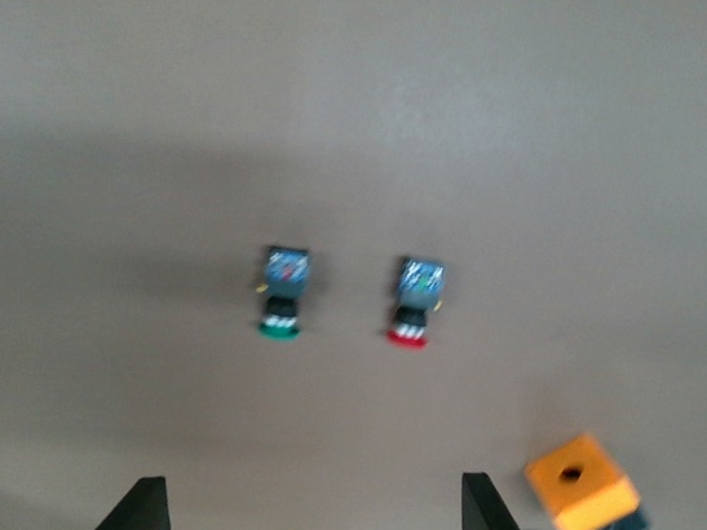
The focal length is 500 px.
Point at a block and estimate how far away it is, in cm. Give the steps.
Pixel: (591, 499)
Edge pixels: (552, 518), (625, 473)
Size in pixels = √((625 - 552)² + (518 - 473)²) = 86 px
Actual size ≈ 7.6 cm
Distance from the camera = focal length · actual size / size in pixels = 500 · 7.6 / 86 = 44.2 cm
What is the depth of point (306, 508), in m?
0.528
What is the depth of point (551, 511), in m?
0.457
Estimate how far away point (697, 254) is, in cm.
44.7
